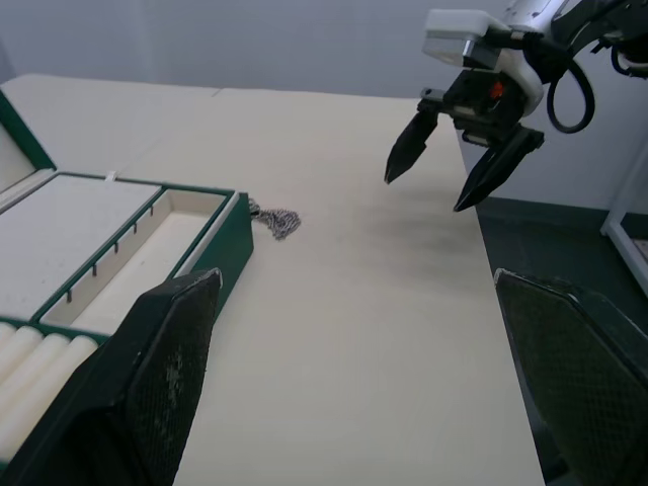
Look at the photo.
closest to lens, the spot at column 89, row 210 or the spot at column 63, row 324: The spot at column 63, row 324
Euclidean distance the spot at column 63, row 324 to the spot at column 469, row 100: 31 centimetres
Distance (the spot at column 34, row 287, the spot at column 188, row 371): 19 centimetres
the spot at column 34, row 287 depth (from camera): 22 centimetres
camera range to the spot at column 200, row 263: 24 centimetres
